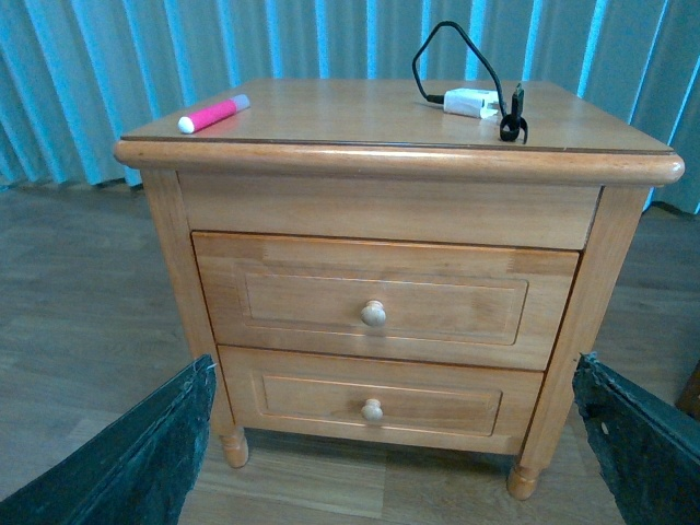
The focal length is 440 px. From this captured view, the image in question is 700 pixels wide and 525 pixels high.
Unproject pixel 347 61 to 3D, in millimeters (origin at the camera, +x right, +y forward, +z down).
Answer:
(-10, 1282, -609)

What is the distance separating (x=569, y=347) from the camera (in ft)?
1.449

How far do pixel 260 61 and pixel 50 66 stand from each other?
70.9cm

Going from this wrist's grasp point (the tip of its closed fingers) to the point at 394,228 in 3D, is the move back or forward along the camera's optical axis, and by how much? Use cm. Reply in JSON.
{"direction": "forward", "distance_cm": 29.7}

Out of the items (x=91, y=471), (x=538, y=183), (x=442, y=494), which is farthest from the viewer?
(x=442, y=494)

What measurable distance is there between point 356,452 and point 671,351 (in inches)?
26.19

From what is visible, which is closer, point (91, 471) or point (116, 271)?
point (91, 471)

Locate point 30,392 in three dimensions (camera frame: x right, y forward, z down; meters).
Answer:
(-0.583, 0.784, 0.226)

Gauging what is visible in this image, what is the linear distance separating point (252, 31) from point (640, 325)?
1.281 meters

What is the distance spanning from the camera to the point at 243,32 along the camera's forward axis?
1.287 meters

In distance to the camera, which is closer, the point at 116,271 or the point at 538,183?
the point at 538,183

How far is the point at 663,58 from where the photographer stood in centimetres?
115.5

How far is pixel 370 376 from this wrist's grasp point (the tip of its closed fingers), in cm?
41.4

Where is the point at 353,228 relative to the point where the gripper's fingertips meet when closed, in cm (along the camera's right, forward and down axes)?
(-0.5, 30.2, -5.9)

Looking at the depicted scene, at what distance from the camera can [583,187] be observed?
351mm

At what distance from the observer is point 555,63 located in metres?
1.197

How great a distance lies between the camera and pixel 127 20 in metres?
1.321

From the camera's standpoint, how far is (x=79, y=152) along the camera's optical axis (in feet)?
5.125

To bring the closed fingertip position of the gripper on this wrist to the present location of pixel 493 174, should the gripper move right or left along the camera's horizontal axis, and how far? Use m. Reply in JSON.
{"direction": "right", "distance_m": 0.107}

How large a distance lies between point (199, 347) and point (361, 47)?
3.492 ft

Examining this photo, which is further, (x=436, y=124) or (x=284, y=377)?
(x=284, y=377)

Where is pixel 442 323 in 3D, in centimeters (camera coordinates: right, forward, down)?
(9.4, 44.5, 5.7)

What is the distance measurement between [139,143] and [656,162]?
1.393 ft

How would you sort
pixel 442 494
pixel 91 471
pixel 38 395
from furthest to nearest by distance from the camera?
1. pixel 38 395
2. pixel 442 494
3. pixel 91 471

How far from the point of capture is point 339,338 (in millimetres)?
474

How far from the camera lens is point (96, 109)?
1.501 meters

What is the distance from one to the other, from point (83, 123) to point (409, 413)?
5.243ft
